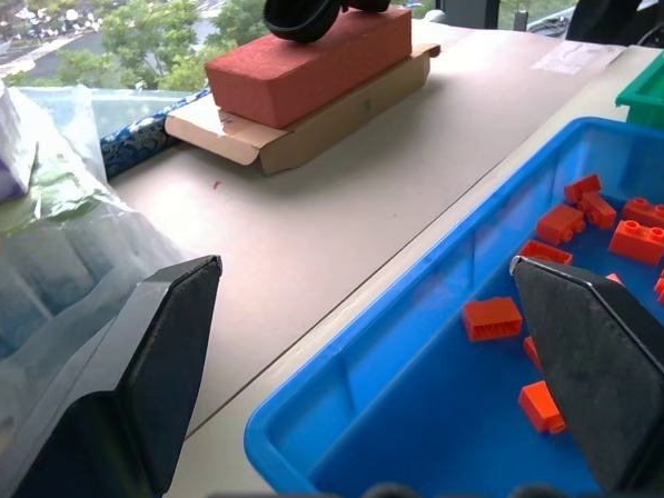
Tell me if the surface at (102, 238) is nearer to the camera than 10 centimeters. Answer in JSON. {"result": false}
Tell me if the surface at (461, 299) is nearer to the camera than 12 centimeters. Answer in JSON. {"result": false}
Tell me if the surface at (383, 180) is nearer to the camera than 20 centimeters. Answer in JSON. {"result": false}
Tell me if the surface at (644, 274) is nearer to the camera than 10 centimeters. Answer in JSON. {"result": false}
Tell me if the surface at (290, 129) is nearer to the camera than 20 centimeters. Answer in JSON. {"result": false}
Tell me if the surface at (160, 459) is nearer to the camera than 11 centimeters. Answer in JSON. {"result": true}
